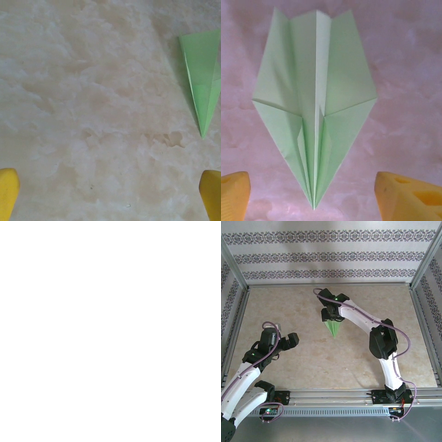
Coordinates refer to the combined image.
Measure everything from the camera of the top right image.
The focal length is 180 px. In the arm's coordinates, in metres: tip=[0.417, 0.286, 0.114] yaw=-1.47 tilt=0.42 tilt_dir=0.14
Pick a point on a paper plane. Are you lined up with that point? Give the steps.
Paper plane: pixel (315, 110)
Spot straight below the gripper: (314, 144)
Error right in the image ≈ 0.003 m
Error up in the image ≈ 0.035 m
Image right, in the arm's axes = (cos(yaw), sin(yaw)) = (cos(-1.47), sin(-1.47)) = (0.101, -0.995)
Image up, in the arm's axes = (-sin(yaw), cos(yaw)) = (0.995, 0.101)
Move = error right × image right + error up × image up = 0.003 × (0.101, -0.995) + 0.035 × (0.995, 0.101) = (0.035, 0.001) m
Goal = tip + move = (0.417, 0.286) + (0.035, 0.001) = (0.452, 0.287) m
Distance to move = √(0.035² + 0.001²) = 0.035 m
Lined up (within 0.02 m)? 0.035 ≥ 0.02, so no
